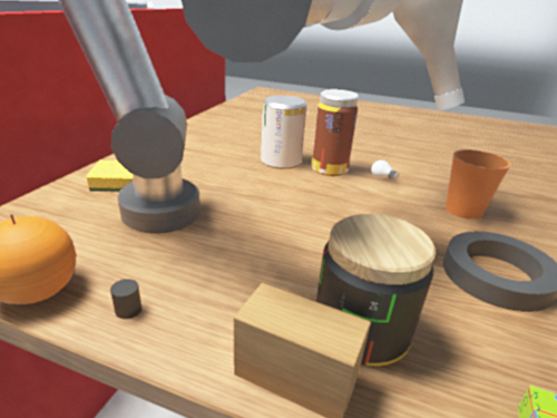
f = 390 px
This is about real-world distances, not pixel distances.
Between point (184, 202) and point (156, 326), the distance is seven inches.
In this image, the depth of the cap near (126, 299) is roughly thirteen inches.
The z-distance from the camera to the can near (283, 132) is twenty-five inches.
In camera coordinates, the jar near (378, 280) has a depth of eleven inches.
